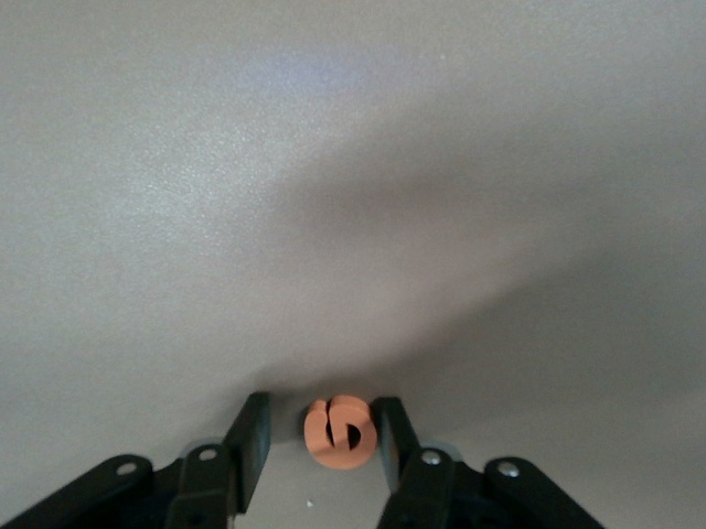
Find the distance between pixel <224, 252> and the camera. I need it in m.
0.146
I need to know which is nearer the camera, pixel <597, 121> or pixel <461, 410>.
pixel <597, 121>
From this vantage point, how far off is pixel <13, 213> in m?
0.147
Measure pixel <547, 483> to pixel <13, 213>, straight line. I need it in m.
0.186
